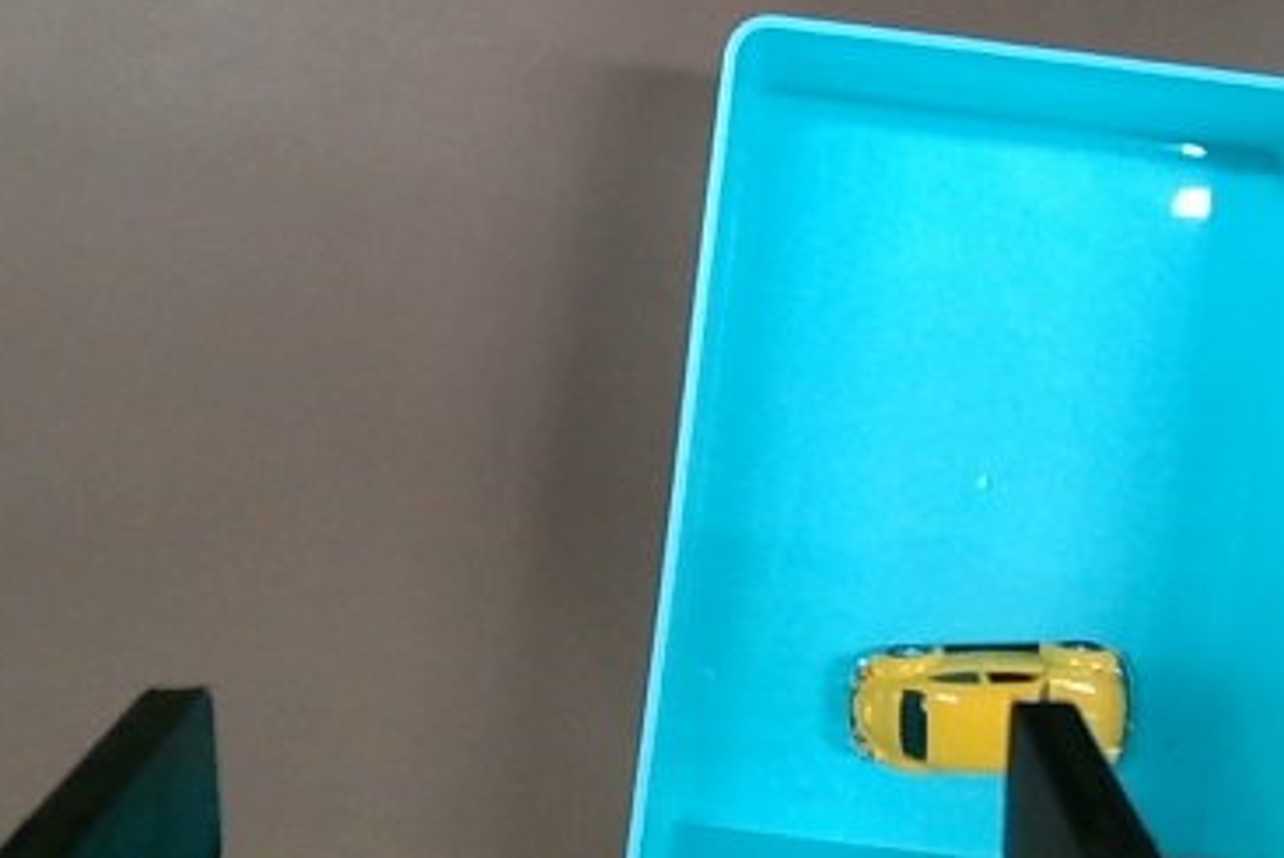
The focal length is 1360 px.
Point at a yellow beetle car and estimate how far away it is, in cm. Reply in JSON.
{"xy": [932, 705], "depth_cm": 50.9}
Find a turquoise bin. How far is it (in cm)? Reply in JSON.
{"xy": [1058, 334], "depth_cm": 54.9}
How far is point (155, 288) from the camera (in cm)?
54.8
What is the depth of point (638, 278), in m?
0.549
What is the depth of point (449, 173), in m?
0.550
